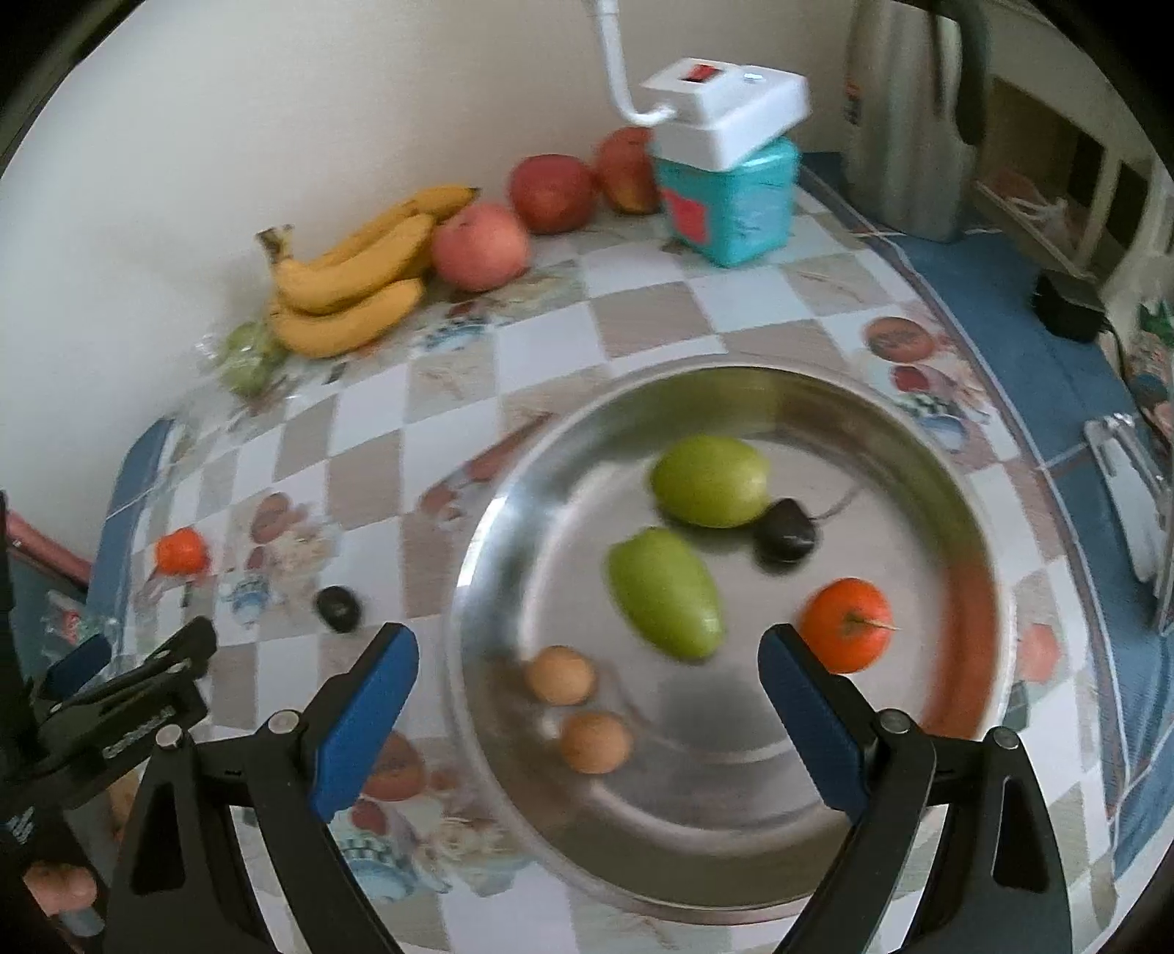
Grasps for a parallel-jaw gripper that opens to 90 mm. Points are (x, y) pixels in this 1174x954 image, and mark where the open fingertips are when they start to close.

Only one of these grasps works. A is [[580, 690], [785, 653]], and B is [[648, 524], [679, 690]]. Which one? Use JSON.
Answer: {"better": "B", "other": "slips"}

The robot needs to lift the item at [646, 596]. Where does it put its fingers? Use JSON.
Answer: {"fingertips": [[603, 634], [732, 573]]}

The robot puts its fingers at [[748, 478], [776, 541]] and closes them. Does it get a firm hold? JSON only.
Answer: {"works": false, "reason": "too_narrow"}

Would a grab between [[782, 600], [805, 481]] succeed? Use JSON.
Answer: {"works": true}

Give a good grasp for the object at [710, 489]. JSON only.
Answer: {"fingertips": [[632, 486], [828, 509]]}

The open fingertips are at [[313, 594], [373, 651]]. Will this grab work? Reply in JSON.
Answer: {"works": true}

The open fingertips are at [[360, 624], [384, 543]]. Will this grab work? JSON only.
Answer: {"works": false, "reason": "slips"}

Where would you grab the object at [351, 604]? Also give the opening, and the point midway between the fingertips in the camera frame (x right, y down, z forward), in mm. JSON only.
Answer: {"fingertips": [[335, 652], [357, 573]], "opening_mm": 47, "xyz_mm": [-131, 59, 217]}

